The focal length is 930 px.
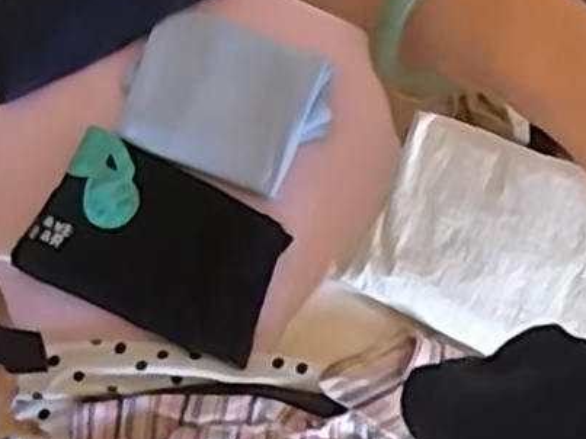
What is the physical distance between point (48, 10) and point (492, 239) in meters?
0.529

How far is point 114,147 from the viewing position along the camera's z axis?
944 millimetres

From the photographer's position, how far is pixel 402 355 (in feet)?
3.019

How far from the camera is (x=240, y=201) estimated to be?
0.955 metres

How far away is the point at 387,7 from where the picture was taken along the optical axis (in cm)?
29.1

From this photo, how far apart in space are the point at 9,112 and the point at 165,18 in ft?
0.645

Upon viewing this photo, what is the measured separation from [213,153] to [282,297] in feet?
0.542

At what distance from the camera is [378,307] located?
3.077 feet

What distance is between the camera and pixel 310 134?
97.0cm

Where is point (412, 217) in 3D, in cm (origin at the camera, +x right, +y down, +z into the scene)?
(11.5, -0.2, 91.9)

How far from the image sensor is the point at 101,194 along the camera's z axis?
0.933 m

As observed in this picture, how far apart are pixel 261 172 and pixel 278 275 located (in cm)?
10.9

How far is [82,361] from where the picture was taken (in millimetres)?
899

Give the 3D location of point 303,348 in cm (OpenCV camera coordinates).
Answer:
(0.9, 12.6, 91.9)

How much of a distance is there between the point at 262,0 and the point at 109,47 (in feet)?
0.571

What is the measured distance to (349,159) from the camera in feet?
3.172

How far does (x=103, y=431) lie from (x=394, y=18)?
681mm

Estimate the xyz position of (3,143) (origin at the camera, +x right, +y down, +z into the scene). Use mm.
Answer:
(-312, -82, 980)
